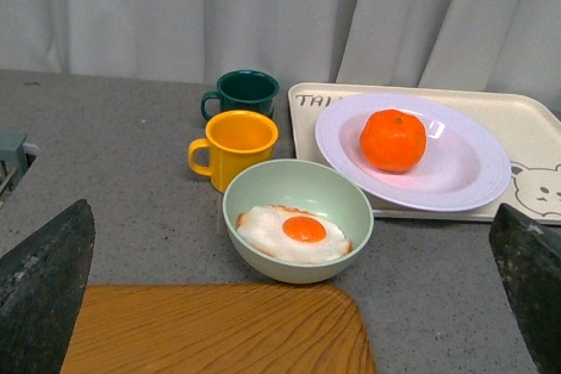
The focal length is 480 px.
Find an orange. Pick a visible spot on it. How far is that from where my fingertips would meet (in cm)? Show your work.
Where the fingertips would meet: at (293, 217), depth ≈ 10.2 cm
Orange: at (392, 138), depth ≈ 52.8 cm
Ahead = object depth − fingertip depth = 52.8 − 10.2 = 42.6 cm
Right of the fingertips ≈ 15.4 cm
Down from the fingertips ≈ -1.0 cm
Straight-line distance = √(ahead² + right² + down²) = √(42.6² + 15.4² + (-1.0)²) = 45.3 cm
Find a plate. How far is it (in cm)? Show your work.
Location: (461, 174)
Edges: (317, 120), (508, 183)
Apparent span = √((508 − 317)² + (183 − 120)²) = 201 px
Actual span ≈ 22.3 cm
Distance from the camera = focal length × actual span / apparent span = 480 × 22.3 / 201 = 53.3 cm
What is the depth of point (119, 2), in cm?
66.1
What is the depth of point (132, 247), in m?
0.448
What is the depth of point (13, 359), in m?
0.071
